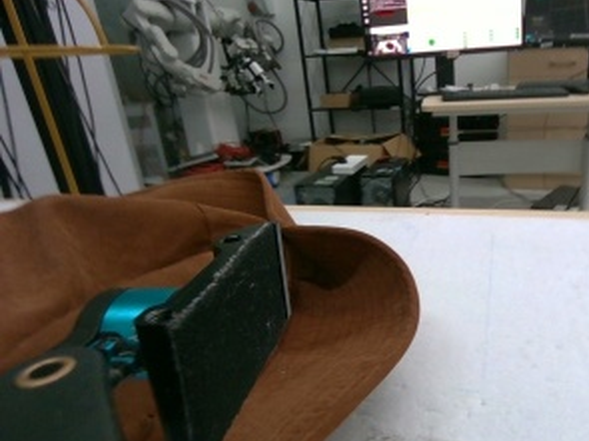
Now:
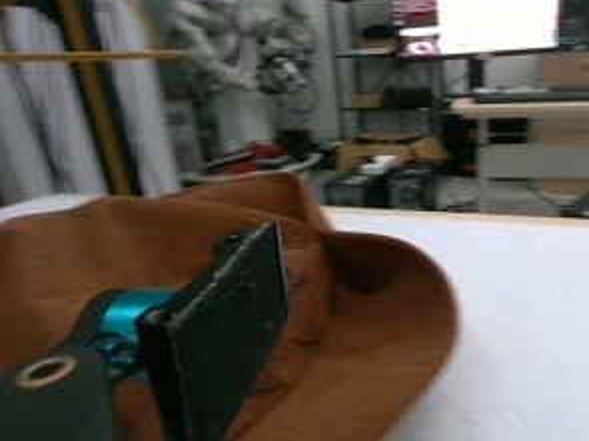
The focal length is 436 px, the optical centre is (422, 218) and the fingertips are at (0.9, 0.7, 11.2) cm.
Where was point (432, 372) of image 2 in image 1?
[392, 361]
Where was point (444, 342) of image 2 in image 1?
[405, 331]
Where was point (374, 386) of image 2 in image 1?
[331, 376]
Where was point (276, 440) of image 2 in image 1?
[236, 435]
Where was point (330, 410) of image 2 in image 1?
[288, 402]
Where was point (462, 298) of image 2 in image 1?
[425, 288]
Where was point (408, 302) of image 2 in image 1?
[371, 294]
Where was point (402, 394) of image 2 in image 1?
[361, 383]
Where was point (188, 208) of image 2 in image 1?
[141, 206]
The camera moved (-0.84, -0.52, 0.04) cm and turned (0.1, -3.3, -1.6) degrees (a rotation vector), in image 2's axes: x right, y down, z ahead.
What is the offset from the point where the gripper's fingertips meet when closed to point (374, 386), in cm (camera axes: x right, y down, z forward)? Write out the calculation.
Match in image 1: (331, 376)
Lens distortion: small
Corrected for the turn = (331, 376) rotated by (-0.1, 3.3, 1.6) degrees = (353, 373)
Parallax in x = 353 - 374 = -21 px
Pixels from centre = 353 - 422 = -69 px
Depth = (focal length * move right - pixels from centre * move ahead) / parallax = (436 * (-0.84) - (-69) * 0.04) / (-21) = (-366.24 - (-2.76)) / (-21) = -363.48 / (-21) = 17.3 cm
Right of the camera = (x - centre x) * depth / focal length = (374 - 422) * 17.3 / 436 = -1.9 cm
Down from the camera = (y - centre y) * depth / focal length = (386 - 218) * 17.3 / 436 = 6.7 cm
Offset = (right, down, depth) - fingertips = (-1.9, 6.7, 17.3) - (0.9, 0.7, 11.2) = (-2.8, 6.0, 6.1) cm
Would closing now pinch that exact spot? no
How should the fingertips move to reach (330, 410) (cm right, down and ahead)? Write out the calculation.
Match in image 1: (288, 402)
Lens distortion: small
Corrected for the turn = (288, 402) rotated by (-0.1, 3.3, 1.6) degrees = (310, 397)
Parallax in x = 310 - 330 = -20 px
Pixels from centre = 310 - 422 = -112 px
Depth = (focal length * move right - pixels from centre * move ahead) / parallax = (436 * (-0.84) - (-112) * 0.04) / (-20) = (-366.24 - (-4.48)) / (-20) = -361.76 / (-20) = 18.1 cm
Right of the camera = (x - centre x) * depth / focal length = (330 - 422) * 18.1 / 436 = -3.8 cm
Down from the camera = (y - centre y) * depth / focal length = (410 - 218) * 18.1 / 436 = 8.0 cm
Offset = (right, down, depth) - fingertips = (-3.8, 8.0, 18.1) - (0.9, 0.7, 11.2) = (-4.7, 7.3, 6.9) cm
Would closing now pinch that exact spot? no
